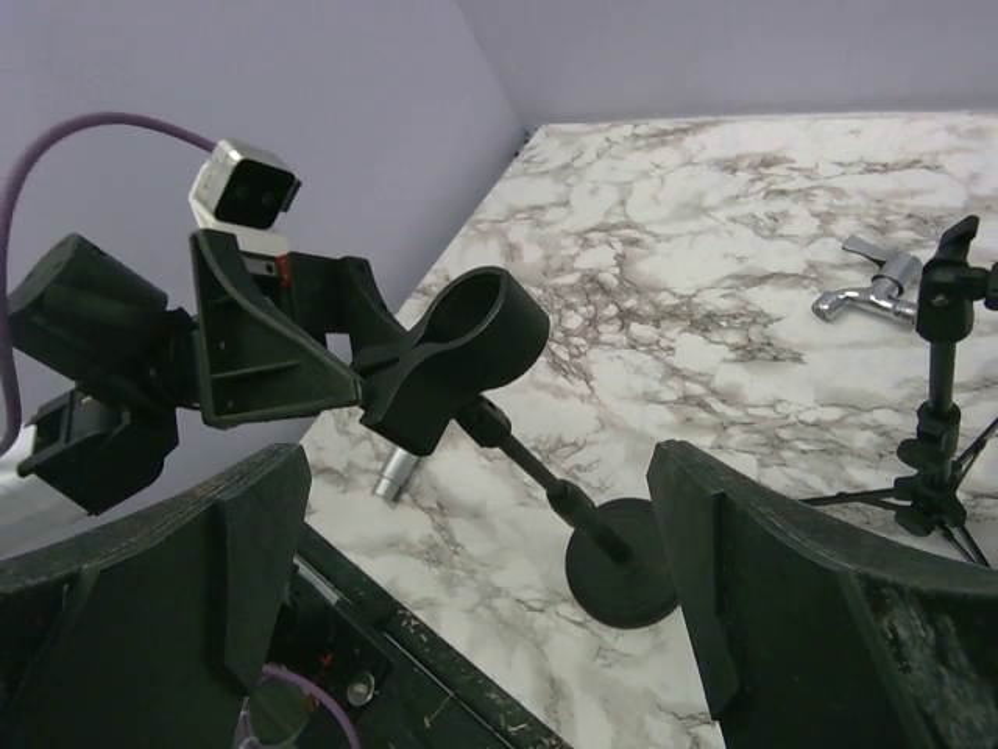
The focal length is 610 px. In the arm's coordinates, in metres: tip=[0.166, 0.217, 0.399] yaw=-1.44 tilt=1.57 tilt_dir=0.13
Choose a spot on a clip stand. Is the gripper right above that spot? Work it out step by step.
Clip stand: pixel (930, 506)
Where the gripper would land: (762, 732)
Gap right in the picture ≈ 0.142 m
Gap up in the picture ≈ 0.104 m
Picture right, in the arm's axes = (cos(yaw), sin(yaw)) = (cos(-1.44), sin(-1.44)) = (0.130, -0.991)
Picture up, in the arm's axes = (-sin(yaw), cos(yaw)) = (0.991, 0.130)
Move = gap right × picture right + gap up × picture up = 0.142 × (0.130, -0.991) + 0.104 × (0.991, 0.130) = (0.122, -0.127) m
Goal = tip + move = (0.166, 0.217) + (0.122, -0.127) = (0.288, 0.090) m
Length of the move = √(0.122² + (-0.127)²) = 0.176 m
Lined up (within 0.02 m)? 0.176 ≥ 0.02, so no
